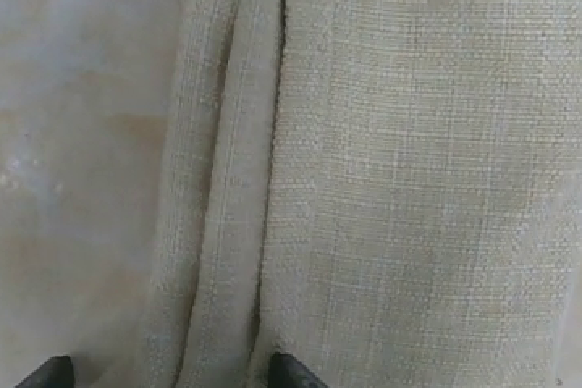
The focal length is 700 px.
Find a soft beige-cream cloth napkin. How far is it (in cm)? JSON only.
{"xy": [404, 20], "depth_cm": 13.6}
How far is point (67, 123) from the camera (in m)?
0.142
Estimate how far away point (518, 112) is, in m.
0.136
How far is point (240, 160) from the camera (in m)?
0.141
